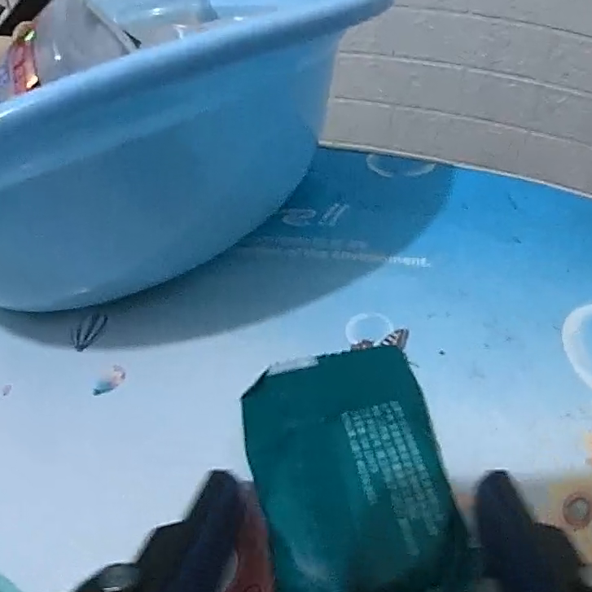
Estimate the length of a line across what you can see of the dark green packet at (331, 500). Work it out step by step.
Physical span: about 4.7 cm
Opposite edges: (262, 514), (447, 478)
Apparent span = sqrt((447 - 262)^2 + (514 - 478)^2) = 188 px
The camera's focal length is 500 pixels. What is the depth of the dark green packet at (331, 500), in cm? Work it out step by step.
Distance from the camera = focal length * physical span / apparent span = 500 * 4.7 / 188 = 12.5 cm
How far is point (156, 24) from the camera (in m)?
0.237
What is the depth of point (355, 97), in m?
0.660
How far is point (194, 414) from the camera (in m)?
0.142
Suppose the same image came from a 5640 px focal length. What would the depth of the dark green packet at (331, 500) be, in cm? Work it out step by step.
Distance from the camera = focal length * physical span / apparent span = 5640 * 4.7 / 188 = 141.0 cm
